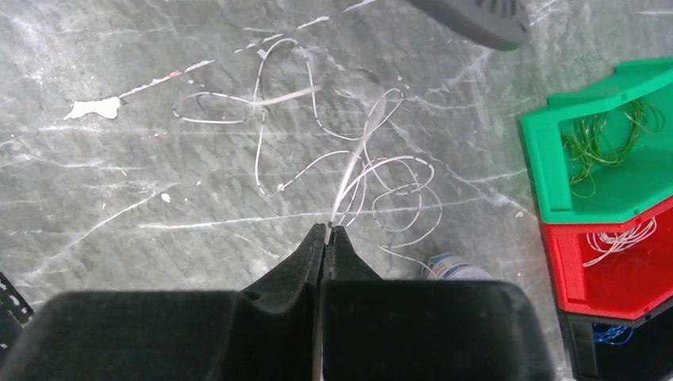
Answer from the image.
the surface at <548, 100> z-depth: 35.2 cm
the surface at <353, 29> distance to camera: 29.2 cm
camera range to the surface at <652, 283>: 38.1 cm
